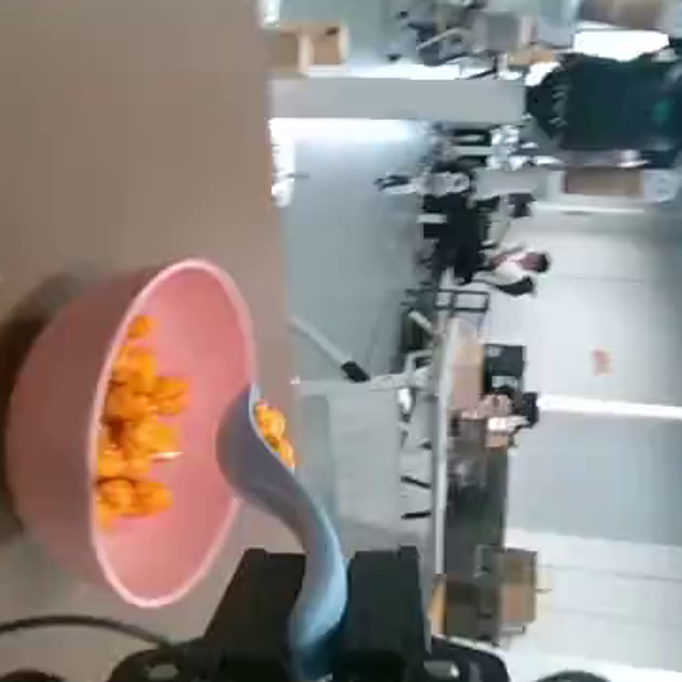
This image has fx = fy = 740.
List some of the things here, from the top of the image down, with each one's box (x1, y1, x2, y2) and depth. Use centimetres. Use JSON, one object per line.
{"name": "cardboard box", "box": [268, 21, 350, 66], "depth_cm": 214.2}
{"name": "pink bowl", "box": [6, 260, 255, 606], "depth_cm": 33.5}
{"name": "cardboard box", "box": [500, 549, 538, 629], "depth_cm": 313.5}

